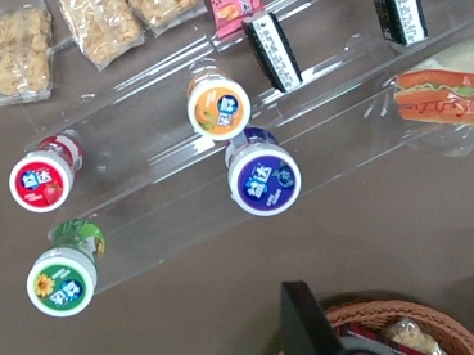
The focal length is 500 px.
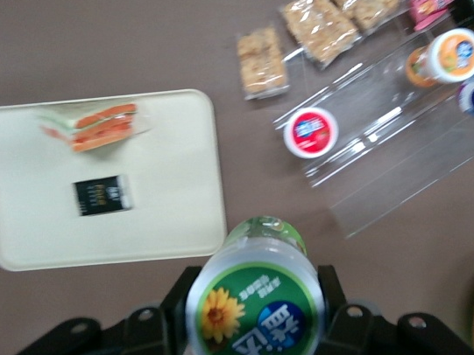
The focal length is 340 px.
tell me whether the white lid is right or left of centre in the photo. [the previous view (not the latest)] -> Left
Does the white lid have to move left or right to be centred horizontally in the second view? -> Left
